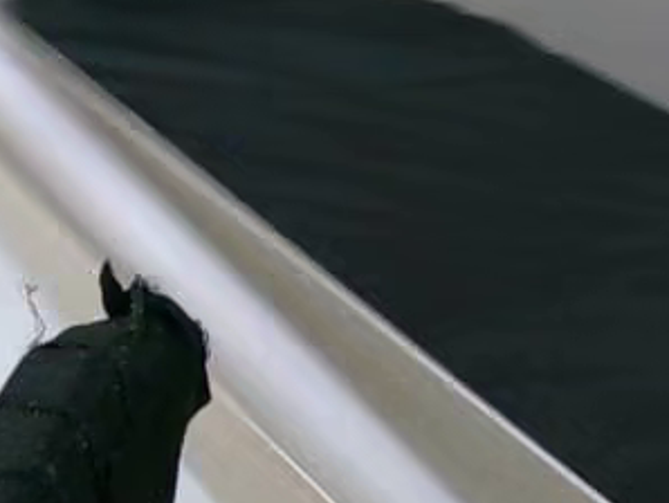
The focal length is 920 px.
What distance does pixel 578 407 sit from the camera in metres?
0.28

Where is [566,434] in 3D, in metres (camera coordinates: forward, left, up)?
(0.269, -0.069, -0.054)

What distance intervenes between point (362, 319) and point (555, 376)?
7.1cm

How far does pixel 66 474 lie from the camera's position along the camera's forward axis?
72 mm

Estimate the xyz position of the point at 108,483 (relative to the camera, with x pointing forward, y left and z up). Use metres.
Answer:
(0.078, 0.018, -0.019)

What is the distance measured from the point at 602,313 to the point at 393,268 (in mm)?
79

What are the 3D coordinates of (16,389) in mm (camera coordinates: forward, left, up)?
(80, 26, -11)

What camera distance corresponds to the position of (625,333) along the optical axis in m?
0.33

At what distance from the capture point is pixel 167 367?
0.09 meters

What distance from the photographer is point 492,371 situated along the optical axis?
0.959 ft

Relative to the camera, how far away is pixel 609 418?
0.28m

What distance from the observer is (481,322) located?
12.51 inches

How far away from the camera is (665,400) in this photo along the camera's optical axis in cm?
29.2

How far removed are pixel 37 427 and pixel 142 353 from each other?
0.02 m

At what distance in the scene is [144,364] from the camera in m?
0.09
